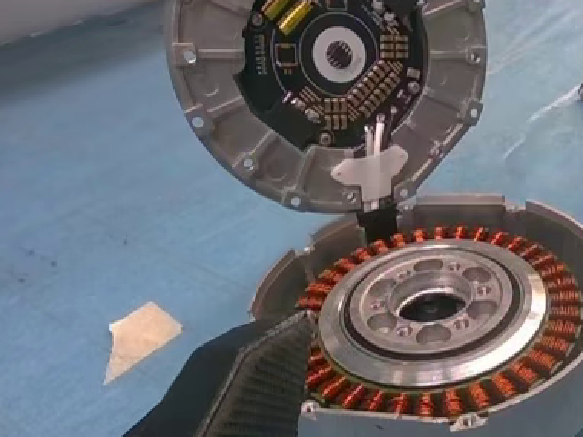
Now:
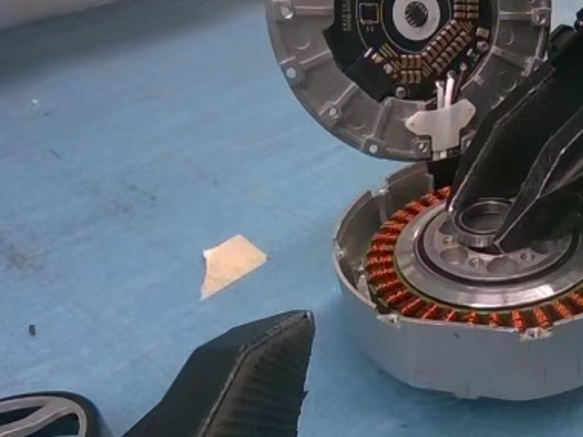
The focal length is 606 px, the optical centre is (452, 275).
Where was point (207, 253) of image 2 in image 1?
[114, 326]
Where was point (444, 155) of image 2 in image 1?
[375, 206]
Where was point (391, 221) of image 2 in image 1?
[318, 282]
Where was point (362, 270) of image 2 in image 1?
hidden
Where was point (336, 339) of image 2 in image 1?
hidden
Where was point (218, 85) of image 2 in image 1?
[131, 129]
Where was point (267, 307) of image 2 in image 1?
hidden
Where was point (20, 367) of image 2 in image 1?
out of view
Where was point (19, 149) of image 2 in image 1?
out of view
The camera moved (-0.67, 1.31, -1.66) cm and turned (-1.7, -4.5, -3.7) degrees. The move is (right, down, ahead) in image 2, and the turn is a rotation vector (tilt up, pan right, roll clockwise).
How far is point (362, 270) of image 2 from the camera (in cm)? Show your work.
In image 1: hidden, so can't triangulate
Depth by eye ≈ 17.8 cm
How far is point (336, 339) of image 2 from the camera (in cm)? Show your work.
In image 1: hidden, so can't triangulate
Depth by eye ≈ 19.1 cm
